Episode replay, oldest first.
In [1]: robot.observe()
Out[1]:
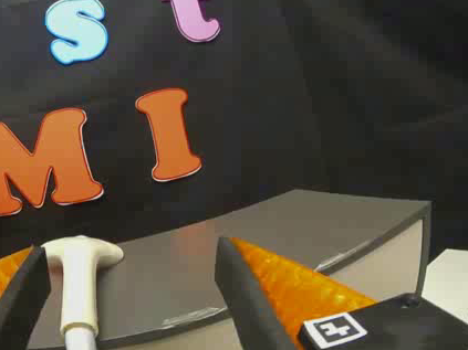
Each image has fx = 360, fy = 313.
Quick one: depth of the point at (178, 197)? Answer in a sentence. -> I'd say 1.161 m.
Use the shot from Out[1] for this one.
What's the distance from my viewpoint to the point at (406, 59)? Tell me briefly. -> Looks like 1.017 m.
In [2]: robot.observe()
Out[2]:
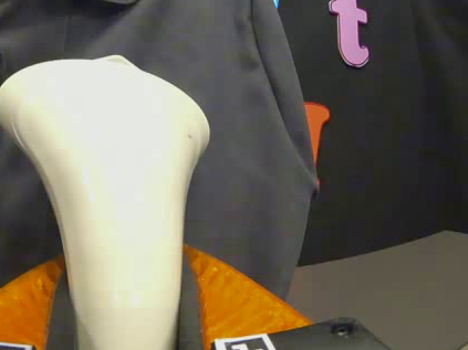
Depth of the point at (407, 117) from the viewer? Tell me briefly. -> 1.286 m.
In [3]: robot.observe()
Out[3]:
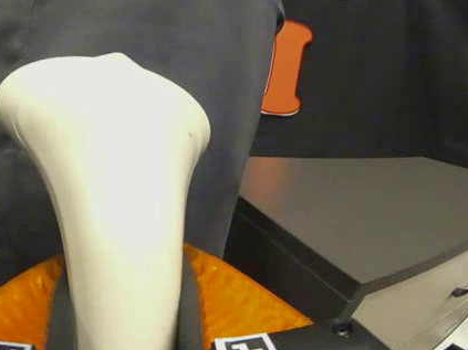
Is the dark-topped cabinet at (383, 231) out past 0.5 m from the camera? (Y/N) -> N
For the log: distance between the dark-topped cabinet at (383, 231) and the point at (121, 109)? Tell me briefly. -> Roughly 0.255 m in a straight line.
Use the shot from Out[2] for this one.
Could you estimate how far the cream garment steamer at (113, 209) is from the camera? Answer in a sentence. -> The depth is 0.112 m.
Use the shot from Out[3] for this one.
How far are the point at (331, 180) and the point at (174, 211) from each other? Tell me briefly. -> Looks like 0.346 m.
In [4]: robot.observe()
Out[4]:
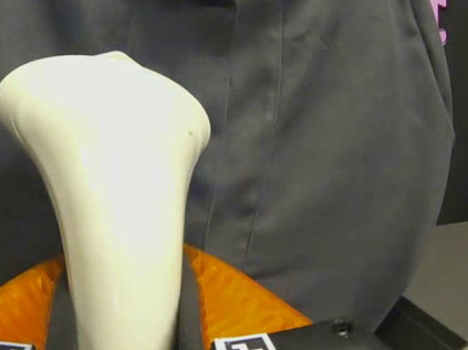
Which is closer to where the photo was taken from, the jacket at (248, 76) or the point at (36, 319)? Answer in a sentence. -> The point at (36, 319) is closest.
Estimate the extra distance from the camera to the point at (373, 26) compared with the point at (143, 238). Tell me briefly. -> Roughly 0.144 m farther from the camera.
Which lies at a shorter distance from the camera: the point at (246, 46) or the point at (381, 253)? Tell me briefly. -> the point at (246, 46)
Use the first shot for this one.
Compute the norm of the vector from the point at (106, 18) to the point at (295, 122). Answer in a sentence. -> The distance is about 0.798 m.
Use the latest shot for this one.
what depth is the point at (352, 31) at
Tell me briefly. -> 0.250 m, roughly.
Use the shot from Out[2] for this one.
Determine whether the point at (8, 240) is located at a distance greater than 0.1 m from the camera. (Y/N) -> Y
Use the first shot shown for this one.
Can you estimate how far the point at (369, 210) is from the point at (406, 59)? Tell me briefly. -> Roughly 0.771 m in a straight line.
